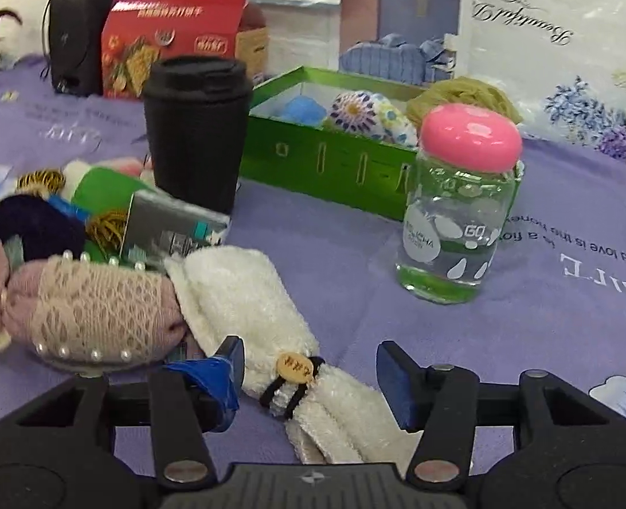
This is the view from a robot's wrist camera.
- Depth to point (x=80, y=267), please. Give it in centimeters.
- approximately 18.8cm
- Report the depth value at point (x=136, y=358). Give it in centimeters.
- approximately 18.9cm
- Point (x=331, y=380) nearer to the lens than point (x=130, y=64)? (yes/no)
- yes
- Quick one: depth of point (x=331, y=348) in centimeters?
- approximately 24.0cm
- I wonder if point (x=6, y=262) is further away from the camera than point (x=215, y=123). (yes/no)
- no
